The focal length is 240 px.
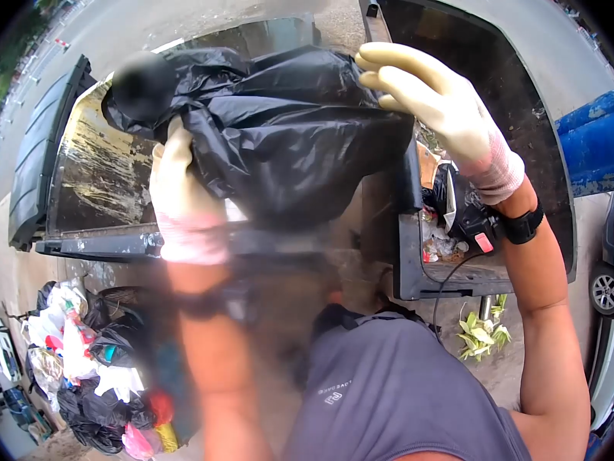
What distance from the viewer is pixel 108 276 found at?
1578mm

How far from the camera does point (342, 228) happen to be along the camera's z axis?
137.5 cm

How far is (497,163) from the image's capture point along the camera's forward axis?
0.472 ft

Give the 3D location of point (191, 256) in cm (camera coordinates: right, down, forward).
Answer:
(-10.2, 2.2, 18.9)

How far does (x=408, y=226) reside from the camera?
1.425 feet

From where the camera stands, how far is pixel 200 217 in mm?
194

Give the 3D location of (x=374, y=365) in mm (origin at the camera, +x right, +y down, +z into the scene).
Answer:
(95, 187, 282)

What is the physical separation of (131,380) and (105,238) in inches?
20.20

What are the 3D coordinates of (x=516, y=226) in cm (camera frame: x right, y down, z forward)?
(21.6, -0.8, 17.0)

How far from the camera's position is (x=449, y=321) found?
1.230 metres

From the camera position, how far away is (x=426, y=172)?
100.5cm

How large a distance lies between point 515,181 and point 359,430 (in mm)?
277

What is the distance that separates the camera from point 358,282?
1299 mm

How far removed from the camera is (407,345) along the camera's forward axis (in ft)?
1.010
